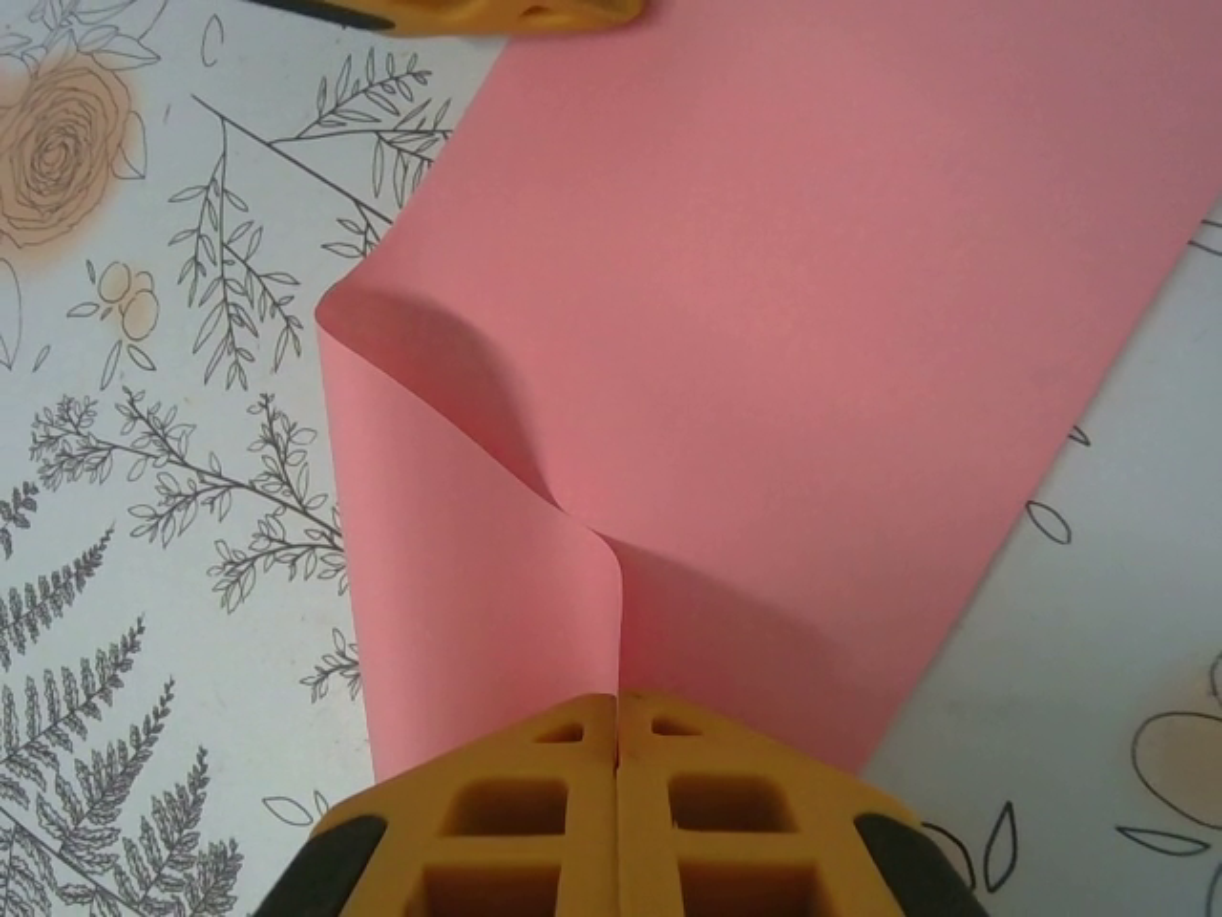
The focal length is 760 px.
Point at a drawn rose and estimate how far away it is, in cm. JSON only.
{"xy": [62, 132], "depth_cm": 15.4}
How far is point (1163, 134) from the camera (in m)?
0.09
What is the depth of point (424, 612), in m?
0.11
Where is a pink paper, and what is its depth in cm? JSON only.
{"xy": [778, 285], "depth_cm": 9.8}
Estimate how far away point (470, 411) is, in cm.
11.1
